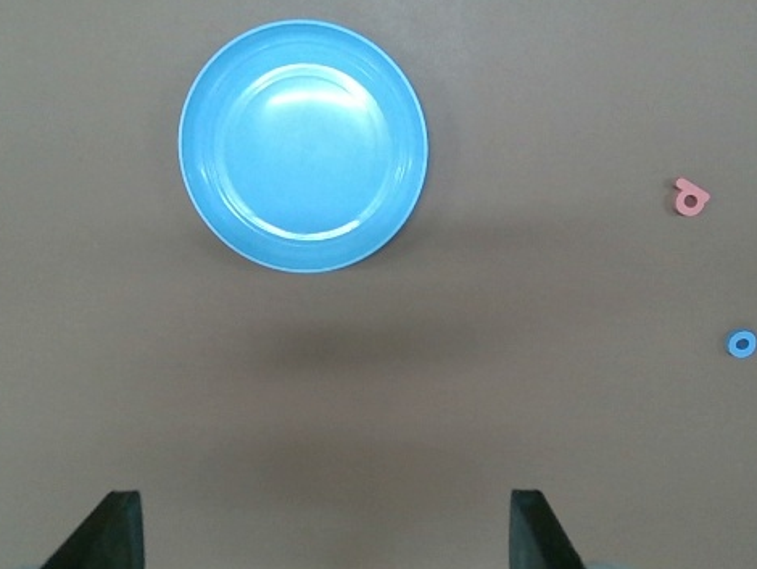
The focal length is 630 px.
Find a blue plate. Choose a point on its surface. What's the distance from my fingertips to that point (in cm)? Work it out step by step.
Where the fingertips would meet: at (328, 504), depth ≈ 16.4 cm
Blue plate: at (303, 131), depth ≈ 51.2 cm
Forward = object depth − fingertip depth = 51.2 − 16.4 = 34.8 cm
Right of the fingertips ≈ -4.2 cm
Down from the fingertips ≈ -17.4 cm
Total distance = √(forward² + right² + down²) = √(34.8² + (-4.2)² + (-17.4)²) = 39.1 cm
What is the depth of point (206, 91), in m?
0.494
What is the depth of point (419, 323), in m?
0.553
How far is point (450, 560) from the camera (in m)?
0.608
